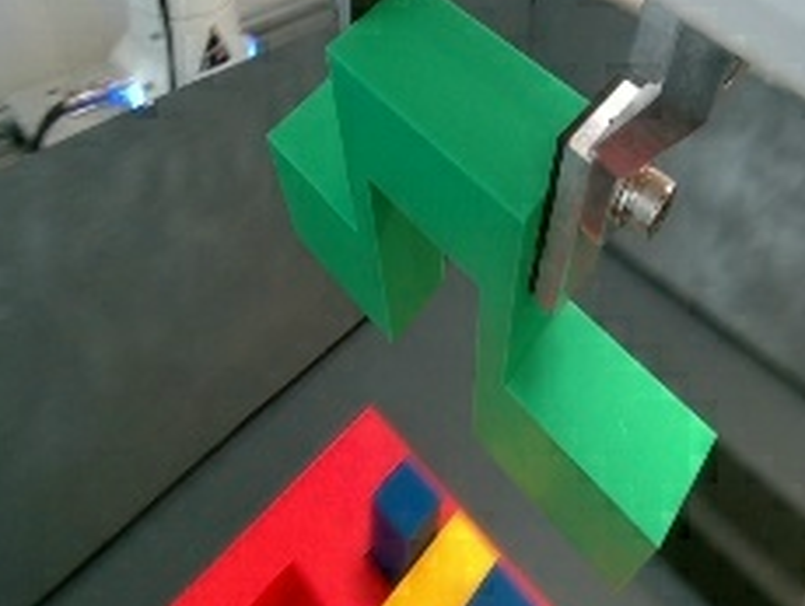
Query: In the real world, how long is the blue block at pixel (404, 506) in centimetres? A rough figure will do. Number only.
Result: 5
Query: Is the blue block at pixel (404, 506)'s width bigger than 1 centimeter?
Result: Yes.
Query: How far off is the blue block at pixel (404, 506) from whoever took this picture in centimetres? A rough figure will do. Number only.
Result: 31
